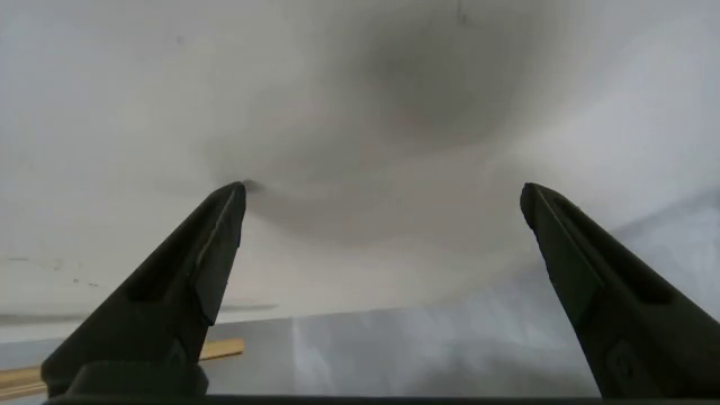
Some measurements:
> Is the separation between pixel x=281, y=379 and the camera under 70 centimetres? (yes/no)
no
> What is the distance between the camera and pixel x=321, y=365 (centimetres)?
87.1 centimetres
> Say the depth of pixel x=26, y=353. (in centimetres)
53.1 centimetres
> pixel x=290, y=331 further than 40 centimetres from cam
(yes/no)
yes
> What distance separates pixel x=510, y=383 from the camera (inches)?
25.0 inches
